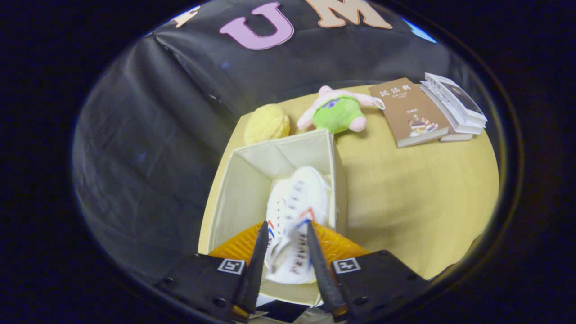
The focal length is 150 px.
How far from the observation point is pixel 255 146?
9.93 inches

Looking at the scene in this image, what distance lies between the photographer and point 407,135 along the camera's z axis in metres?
0.256

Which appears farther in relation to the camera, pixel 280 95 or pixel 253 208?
pixel 280 95

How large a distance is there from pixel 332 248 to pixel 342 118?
0.311 metres

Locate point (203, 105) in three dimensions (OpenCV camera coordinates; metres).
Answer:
(-0.509, -0.407, 0.667)

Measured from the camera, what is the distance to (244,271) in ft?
0.194

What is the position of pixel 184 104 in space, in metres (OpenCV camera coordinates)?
(-0.582, -0.395, 0.568)

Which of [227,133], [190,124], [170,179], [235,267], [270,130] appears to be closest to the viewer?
[235,267]

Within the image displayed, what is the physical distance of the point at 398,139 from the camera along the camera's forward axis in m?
0.271

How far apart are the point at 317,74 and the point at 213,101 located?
0.613 m

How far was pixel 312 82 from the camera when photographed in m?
0.615

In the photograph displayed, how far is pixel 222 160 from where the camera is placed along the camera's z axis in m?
0.606

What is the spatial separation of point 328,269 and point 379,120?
434mm

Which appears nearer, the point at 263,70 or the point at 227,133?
the point at 263,70

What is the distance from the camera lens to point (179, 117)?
0.572 metres

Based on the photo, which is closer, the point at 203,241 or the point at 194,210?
the point at 203,241

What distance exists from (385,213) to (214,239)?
32.7cm

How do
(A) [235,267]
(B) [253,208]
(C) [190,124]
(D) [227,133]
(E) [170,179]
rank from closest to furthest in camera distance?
1. (A) [235,267]
2. (B) [253,208]
3. (E) [170,179]
4. (C) [190,124]
5. (D) [227,133]

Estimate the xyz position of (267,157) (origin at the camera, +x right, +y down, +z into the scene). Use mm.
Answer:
(-48, -23, 282)

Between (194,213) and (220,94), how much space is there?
0.794 metres

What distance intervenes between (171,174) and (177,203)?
0.164 meters

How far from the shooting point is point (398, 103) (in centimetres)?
29.8

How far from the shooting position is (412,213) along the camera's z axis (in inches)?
8.57
